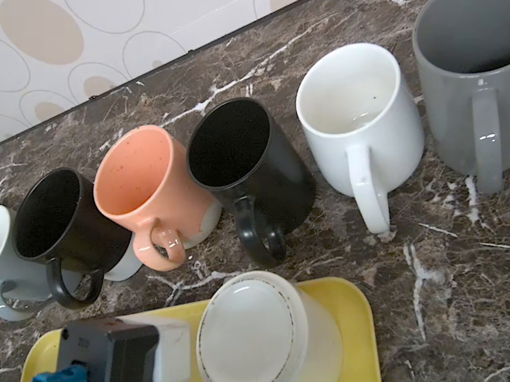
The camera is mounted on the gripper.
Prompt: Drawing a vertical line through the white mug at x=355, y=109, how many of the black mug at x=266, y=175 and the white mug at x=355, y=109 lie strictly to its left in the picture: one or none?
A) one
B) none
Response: A

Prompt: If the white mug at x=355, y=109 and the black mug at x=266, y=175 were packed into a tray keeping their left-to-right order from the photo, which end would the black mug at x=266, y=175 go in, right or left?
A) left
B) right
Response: A

